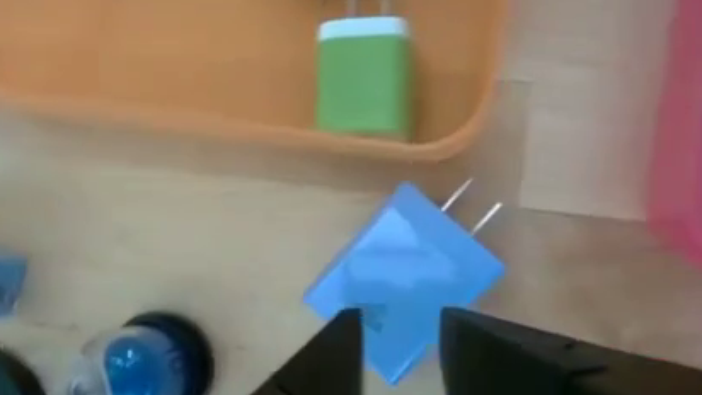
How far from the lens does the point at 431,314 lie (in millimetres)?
173

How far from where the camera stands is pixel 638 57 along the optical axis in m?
0.201

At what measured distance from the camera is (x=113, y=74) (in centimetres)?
24.9

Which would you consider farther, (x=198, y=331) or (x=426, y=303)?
(x=198, y=331)

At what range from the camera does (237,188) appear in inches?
9.04

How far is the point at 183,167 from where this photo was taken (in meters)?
0.236

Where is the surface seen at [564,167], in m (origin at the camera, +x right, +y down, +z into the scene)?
(0.078, -0.011, 0.202)

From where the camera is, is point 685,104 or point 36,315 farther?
point 36,315

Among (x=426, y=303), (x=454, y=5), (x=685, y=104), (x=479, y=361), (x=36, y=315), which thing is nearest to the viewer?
(x=479, y=361)

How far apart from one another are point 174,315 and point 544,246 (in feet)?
0.495

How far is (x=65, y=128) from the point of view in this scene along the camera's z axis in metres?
0.252

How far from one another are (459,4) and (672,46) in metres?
0.078

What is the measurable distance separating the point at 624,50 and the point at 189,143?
0.568 feet

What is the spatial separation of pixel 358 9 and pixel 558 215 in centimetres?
11.1

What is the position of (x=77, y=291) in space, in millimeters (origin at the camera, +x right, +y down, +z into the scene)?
(-121, 42, 241)

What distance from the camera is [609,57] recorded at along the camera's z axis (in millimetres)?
203

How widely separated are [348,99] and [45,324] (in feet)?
0.562

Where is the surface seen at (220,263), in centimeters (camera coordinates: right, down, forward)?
(-5.4, 2.7, 22.8)

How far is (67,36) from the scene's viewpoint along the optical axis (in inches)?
10.09

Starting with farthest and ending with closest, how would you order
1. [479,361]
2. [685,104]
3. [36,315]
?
[36,315]
[685,104]
[479,361]

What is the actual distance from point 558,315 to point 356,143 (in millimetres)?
95

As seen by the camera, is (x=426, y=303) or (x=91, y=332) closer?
(x=426, y=303)

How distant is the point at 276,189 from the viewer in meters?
0.226
